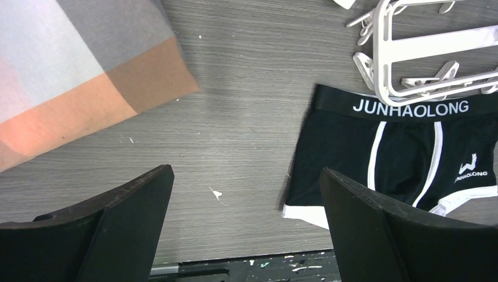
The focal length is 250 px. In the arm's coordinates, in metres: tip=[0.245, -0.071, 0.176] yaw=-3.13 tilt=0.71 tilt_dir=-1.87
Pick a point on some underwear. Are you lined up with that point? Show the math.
Underwear: pixel (412, 150)
Where the gripper would land if lowered vertically: (212, 130)
Error right in the picture ~ 0.294 m
Error up in the picture ~ -0.038 m
Picture right, in the arm's axes = (cos(yaw), sin(yaw)) = (cos(-3.13), sin(-3.13)) = (-1.000, -0.012)
Picture up, in the arm's axes = (-sin(yaw), cos(yaw)) = (0.012, -1.000)
Move = error right * picture right + error up * picture up = 0.294 * (-1.000, -0.012) + (-0.038) * (0.012, -1.000) = (-0.294, 0.034) m
Target = tip + move = (0.245, -0.071) + (-0.294, 0.034) = (-0.049, -0.037) m
Distance to move = sqrt((-0.294)**2 + 0.034**2) = 0.296 m
Lined up (within 0.02 m)? 0.296 >= 0.02, so no
